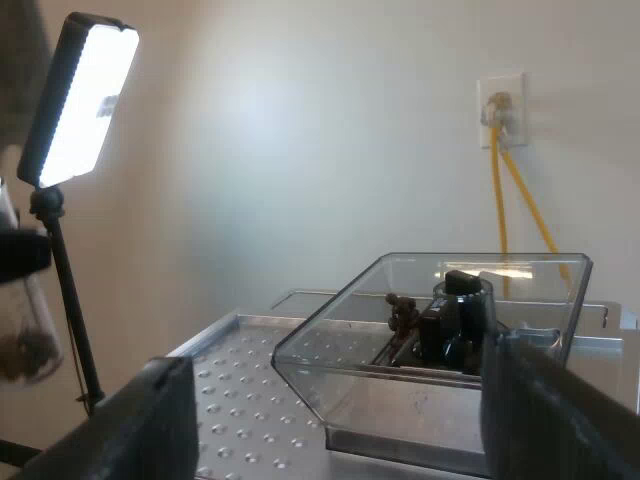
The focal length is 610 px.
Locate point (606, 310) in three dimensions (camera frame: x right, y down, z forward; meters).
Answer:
(0.188, 0.040, 0.417)

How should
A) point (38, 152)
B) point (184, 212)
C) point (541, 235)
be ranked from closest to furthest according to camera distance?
point (38, 152), point (541, 235), point (184, 212)

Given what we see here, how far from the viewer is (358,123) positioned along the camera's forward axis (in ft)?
3.90

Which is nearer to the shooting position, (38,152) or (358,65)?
(38,152)

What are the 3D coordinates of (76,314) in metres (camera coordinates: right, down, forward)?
(-0.475, 0.119, 1.158)

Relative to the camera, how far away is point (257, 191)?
1330 millimetres

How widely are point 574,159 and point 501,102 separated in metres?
0.15

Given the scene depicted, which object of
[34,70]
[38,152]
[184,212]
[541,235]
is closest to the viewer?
[38,152]

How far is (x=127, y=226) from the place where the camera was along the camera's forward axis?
60.30 inches

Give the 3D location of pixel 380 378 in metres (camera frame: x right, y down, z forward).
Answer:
(0.023, 0.058, 0.276)

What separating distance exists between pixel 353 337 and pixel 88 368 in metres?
0.97

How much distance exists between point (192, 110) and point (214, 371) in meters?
1.04

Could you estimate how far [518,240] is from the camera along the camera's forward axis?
1.09 m

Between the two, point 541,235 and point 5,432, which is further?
point 5,432

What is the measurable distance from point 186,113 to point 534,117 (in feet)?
2.45

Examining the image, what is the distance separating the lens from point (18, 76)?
5.246ft

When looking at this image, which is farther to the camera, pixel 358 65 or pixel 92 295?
pixel 92 295

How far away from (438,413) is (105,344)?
1556mm

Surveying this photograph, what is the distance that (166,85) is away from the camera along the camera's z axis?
1.37 m

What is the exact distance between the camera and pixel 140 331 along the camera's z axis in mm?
1601

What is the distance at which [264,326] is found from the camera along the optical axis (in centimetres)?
48.8

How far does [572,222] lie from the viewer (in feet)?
3.43

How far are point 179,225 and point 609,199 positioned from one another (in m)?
0.93
